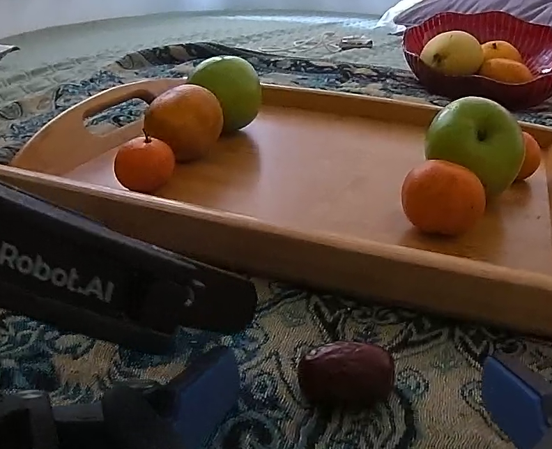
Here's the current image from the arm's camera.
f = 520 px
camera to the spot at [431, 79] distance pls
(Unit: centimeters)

55.8 centimetres

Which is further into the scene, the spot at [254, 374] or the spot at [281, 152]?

The spot at [281, 152]

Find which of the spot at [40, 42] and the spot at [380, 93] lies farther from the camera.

The spot at [40, 42]

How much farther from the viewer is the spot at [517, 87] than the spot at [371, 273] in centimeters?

30.1 centimetres

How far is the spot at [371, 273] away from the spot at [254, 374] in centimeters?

6.3 centimetres

